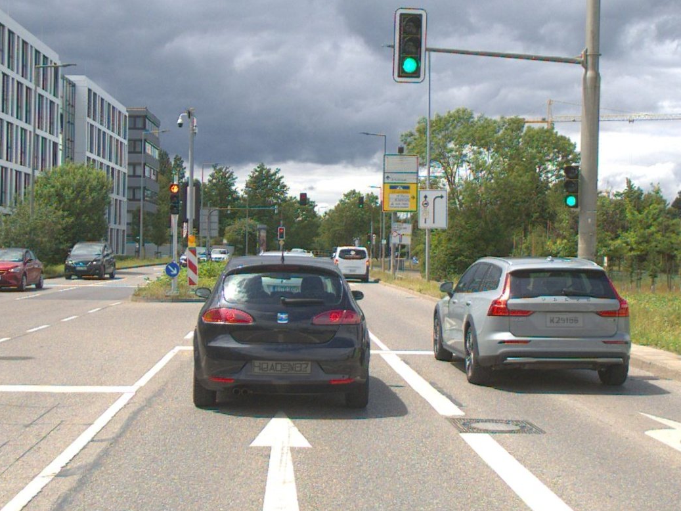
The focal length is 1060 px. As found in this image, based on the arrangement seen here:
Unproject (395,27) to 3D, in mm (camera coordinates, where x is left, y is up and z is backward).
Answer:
(-1095, 4334, -21134)

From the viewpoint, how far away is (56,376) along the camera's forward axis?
41.6ft

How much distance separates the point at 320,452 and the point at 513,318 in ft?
14.6

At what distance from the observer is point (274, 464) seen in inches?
292

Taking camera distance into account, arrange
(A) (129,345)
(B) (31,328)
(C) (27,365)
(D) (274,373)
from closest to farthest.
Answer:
1. (D) (274,373)
2. (C) (27,365)
3. (A) (129,345)
4. (B) (31,328)

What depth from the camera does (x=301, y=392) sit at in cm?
965

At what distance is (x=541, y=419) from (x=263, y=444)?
2.93 metres

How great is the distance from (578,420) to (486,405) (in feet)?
3.88

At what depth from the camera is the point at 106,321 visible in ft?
73.0

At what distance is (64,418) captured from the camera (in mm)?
9455

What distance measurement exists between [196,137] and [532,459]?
3169 centimetres

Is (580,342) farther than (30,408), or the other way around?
(580,342)

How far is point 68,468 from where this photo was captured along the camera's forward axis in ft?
24.3

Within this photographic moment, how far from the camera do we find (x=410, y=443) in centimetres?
849

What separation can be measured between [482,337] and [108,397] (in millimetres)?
4331

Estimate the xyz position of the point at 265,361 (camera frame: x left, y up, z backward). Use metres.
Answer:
(0.68, -0.92, -9.60)

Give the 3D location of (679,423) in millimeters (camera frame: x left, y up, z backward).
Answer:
(-3072, -1456, -9754)

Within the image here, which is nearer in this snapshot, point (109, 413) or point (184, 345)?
point (109, 413)

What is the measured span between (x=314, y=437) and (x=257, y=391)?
1.07 m

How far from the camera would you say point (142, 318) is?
76.4 ft

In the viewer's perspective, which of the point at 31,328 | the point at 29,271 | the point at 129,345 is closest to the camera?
the point at 129,345

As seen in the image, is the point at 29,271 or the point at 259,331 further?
the point at 29,271

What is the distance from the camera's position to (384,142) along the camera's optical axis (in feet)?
259
